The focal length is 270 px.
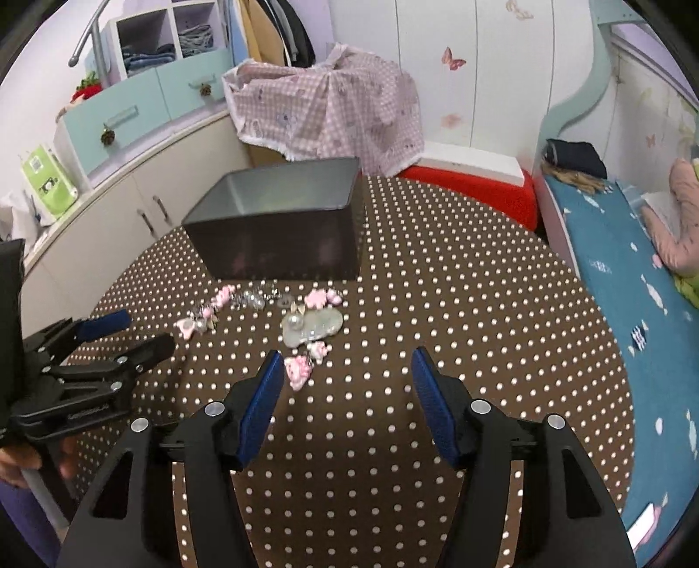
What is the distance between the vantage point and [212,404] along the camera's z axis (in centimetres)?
7.5

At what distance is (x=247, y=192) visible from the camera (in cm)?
22.8

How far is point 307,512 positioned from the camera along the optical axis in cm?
10.9

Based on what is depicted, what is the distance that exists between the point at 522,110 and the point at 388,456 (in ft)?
5.118

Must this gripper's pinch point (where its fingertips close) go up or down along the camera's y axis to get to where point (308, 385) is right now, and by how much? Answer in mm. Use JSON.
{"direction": "down", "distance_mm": 23}

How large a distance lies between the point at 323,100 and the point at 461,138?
93.0 cm

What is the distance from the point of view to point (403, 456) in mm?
126

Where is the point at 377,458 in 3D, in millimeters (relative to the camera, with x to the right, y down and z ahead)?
(18, 92, 128)

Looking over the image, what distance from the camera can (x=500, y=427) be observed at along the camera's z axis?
6.2 centimetres

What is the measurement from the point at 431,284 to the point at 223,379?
17.2 cm

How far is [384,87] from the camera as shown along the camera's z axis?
2.862ft

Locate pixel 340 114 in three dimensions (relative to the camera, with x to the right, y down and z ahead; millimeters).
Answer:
(-13, -538, 696)

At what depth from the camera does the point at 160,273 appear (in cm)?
26.2

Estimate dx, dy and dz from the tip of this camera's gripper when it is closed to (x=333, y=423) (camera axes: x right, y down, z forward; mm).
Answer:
(-7, 40, 15)

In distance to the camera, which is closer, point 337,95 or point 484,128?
point 337,95

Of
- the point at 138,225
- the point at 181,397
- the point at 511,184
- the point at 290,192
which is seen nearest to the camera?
the point at 181,397

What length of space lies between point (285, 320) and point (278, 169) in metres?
0.149

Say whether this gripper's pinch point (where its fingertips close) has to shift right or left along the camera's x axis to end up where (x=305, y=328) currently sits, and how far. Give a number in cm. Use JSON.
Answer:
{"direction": "left", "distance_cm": 2.7}

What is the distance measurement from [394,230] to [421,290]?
0.260 feet

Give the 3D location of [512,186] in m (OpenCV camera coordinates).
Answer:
(0.762, -0.474, 0.983)

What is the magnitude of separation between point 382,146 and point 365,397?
3.454 ft

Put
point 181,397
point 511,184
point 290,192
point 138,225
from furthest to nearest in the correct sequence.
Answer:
1. point 511,184
2. point 138,225
3. point 290,192
4. point 181,397

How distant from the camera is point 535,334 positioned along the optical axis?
16.1cm

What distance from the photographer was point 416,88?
1.033 metres

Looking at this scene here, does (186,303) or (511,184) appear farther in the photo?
(511,184)

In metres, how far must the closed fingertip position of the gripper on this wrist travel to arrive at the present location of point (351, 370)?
0.040

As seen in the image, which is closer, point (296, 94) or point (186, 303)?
point (186, 303)
